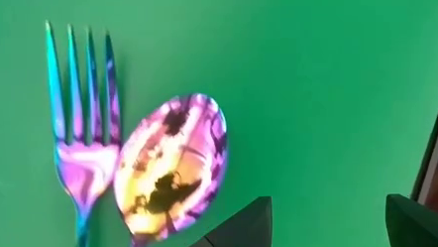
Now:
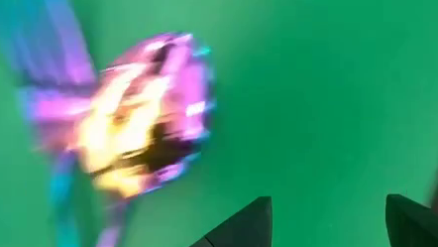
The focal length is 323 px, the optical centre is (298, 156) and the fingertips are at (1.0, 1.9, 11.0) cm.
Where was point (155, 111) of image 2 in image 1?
[171, 162]
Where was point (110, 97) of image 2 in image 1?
[133, 150]
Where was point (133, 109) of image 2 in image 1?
[151, 160]
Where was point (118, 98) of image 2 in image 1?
[139, 151]
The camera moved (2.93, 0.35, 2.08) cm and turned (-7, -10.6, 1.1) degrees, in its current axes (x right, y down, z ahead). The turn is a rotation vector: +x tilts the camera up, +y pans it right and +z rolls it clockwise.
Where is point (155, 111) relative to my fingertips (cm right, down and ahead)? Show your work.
Same point in image 1: (171, 162)
Lens distortion: small
With the camera's turn undone = (171, 162) rotated by (7, 10.6, -1.1) degrees = (235, 125)
Parallax in x = 235 - 155 = 80 px
Pixels from centre = 235 - 298 = -63 px
Depth = (focal length * move right - pixels from centre * move ahead) / parallax = (323 * 2.93 - (-63) * 2.08) / 80 = (946.39 - (-131.04)) / 80 = 1077.43 / 80 = 13.5 cm
Right of the camera = (x - centre x) * depth / focal length = (155 - 298) * 13.5 / 323 = -6.0 cm
Down from the camera = (y - centre y) * depth / focal length = (111 - 156) * 13.5 / 323 = -1.9 cm
From the fingertips = (right, down, depth) - fingertips = (-6.0, -1.9, 13.5) - (1.0, 1.9, 11.0) = (-7.0, -3.8, 2.5) cm
Would the fingertips close on that exact spot? no
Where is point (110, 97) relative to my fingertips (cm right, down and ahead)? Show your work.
Same point in image 1: (133, 150)
Lens distortion: small
With the camera's turn undone = (133, 150) rotated by (7, 10.6, -1.1) degrees = (201, 114)
Parallax in x = 201 - 110 = 91 px
Pixels from centre = 201 - 298 = -97 px
Depth = (focal length * move right - pixels from centre * move ahead) / parallax = (323 * 2.93 - (-97) * 2.08) / 91 = (946.39 - (-201.76)) / 91 = 1148.15 / 91 = 12.6 cm
Right of the camera = (x - centre x) * depth / focal length = (110 - 298) * 12.6 / 323 = -7.3 cm
Down from the camera = (y - centre y) * depth / focal length = (97 - 156) * 12.6 / 323 = -2.3 cm
From the fingertips = (right, down, depth) - fingertips = (-7.3, -2.3, 12.6) - (1.0, 1.9, 11.0) = (-8.3, -4.2, 1.6) cm
Would the fingertips close on that exact spot? no
